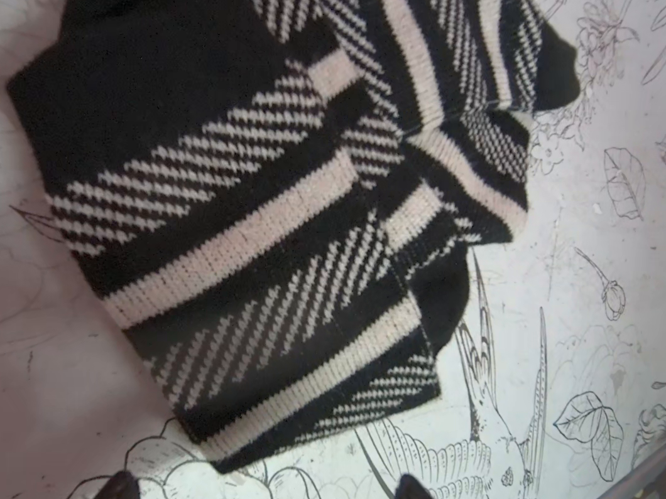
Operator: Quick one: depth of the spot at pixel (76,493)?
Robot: ~0.110 meters
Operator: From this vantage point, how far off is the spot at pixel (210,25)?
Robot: ~0.101 meters
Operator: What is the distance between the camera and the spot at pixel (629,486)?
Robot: ~0.272 meters
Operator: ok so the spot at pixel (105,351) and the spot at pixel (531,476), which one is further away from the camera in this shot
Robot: the spot at pixel (531,476)
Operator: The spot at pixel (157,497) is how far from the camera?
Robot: ~0.123 meters
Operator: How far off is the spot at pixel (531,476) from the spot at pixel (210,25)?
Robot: ~0.236 meters
